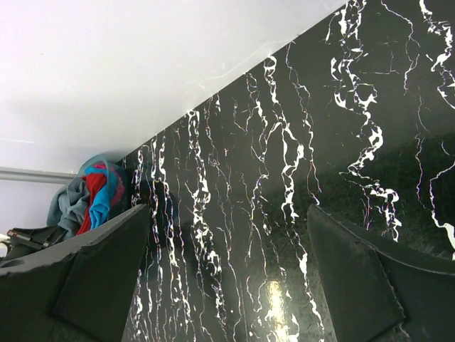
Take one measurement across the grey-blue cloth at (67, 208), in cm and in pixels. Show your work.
Physical span ≈ 12.7 cm
Edges: (59, 226), (82, 179)
Span in the image = √((82 − 59)² + (226 − 179)²) = 52 px
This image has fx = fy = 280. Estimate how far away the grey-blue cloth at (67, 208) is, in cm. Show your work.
Distance from the camera = focal length × physical span ÷ span in the image = 280 × 12.7 ÷ 52 = 68.4 cm
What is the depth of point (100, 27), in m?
0.378
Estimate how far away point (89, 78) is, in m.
0.473
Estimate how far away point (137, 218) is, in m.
0.133
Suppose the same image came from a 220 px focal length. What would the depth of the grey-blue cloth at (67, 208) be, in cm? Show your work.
Distance from the camera = focal length × physical span ÷ span in the image = 220 × 12.7 ÷ 52 = 53.7 cm
